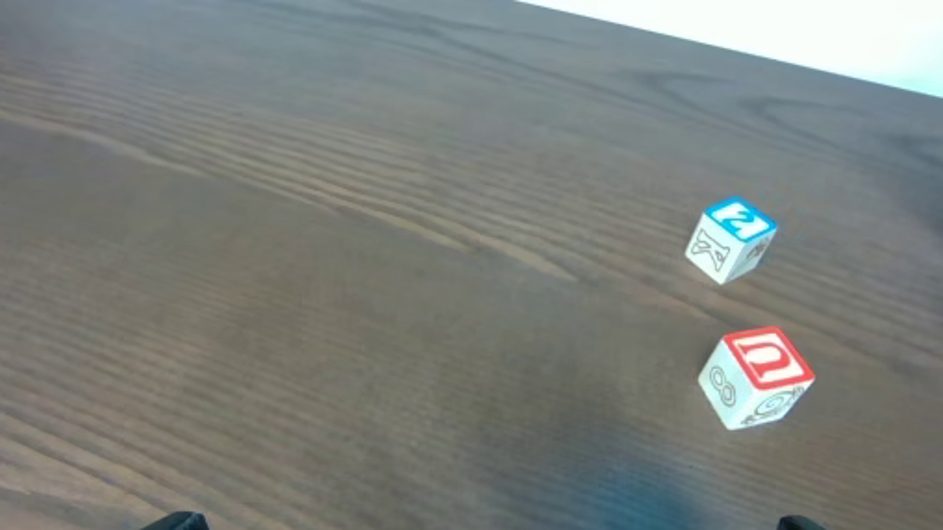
Which is the more distant of the cube located at (736, 230) and the block located at (758, 373)?
cube
need width of the block located at (758, 373)
Answer in mm. Digits only.
42
Give me the direct distance from the cube located at (736, 230) to the block located at (758, 373). Answer in mm. Digits only.
94
